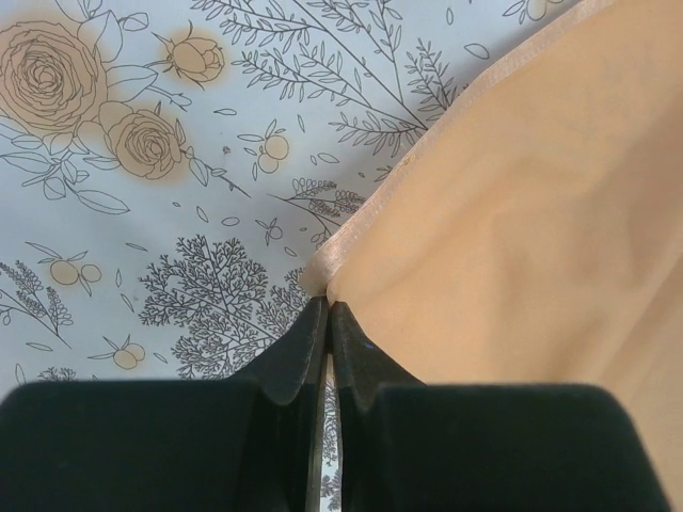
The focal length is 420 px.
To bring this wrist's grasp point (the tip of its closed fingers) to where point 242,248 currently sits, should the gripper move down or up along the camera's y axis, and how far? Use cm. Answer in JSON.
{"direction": "up", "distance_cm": 2.3}

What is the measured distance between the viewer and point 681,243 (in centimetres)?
20.1

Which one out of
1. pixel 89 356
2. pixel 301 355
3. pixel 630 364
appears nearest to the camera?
pixel 301 355

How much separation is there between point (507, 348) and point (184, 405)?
7.96 inches

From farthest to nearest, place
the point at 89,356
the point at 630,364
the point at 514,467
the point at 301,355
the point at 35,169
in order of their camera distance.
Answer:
the point at 630,364 > the point at 89,356 > the point at 35,169 > the point at 301,355 > the point at 514,467

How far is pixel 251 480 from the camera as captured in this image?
0.03m

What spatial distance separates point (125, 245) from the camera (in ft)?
0.59

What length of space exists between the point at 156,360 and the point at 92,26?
14.1cm

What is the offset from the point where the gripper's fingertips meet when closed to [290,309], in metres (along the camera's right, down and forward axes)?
(-0.019, 0.006, 0.048)

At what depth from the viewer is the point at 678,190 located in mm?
195

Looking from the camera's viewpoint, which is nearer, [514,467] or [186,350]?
[514,467]

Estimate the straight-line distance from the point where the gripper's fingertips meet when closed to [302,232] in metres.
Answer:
0.05

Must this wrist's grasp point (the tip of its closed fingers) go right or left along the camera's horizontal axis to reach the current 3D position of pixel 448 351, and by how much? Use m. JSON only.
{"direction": "right", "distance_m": 0.057}

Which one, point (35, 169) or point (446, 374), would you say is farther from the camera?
point (446, 374)

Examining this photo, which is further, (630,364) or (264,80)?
(630,364)

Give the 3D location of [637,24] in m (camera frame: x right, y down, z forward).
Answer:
(0.130, -0.101, 0.177)

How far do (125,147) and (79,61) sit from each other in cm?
3.4

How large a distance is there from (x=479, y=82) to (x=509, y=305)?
0.10 meters

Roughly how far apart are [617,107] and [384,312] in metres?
0.14

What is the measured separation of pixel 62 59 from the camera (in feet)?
0.51

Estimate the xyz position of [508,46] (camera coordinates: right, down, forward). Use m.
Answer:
(0.074, -0.090, 0.174)

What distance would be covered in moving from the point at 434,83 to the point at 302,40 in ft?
0.19

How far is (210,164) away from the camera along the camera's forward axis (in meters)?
0.17

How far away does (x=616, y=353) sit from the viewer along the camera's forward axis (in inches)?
8.42

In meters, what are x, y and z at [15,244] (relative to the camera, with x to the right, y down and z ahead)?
(-0.133, -0.006, 0.173)

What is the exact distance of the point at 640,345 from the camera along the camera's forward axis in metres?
0.22

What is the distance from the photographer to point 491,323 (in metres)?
0.20
